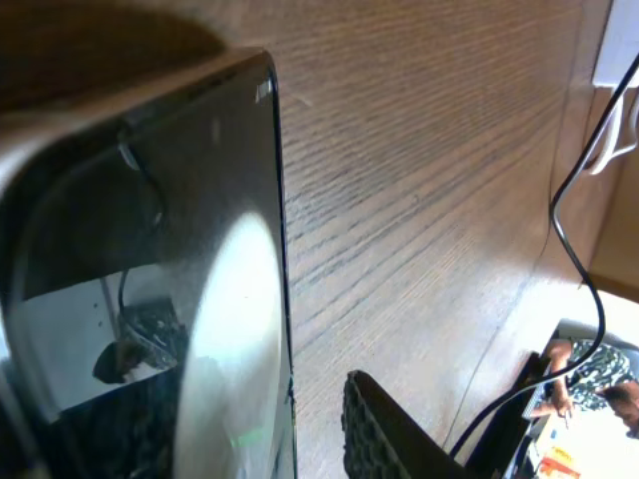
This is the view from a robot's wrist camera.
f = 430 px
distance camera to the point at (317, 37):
100 mm
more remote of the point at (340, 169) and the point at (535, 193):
the point at (535, 193)
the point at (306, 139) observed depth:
106 mm
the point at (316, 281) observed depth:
124 mm
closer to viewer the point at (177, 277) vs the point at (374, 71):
the point at (177, 277)
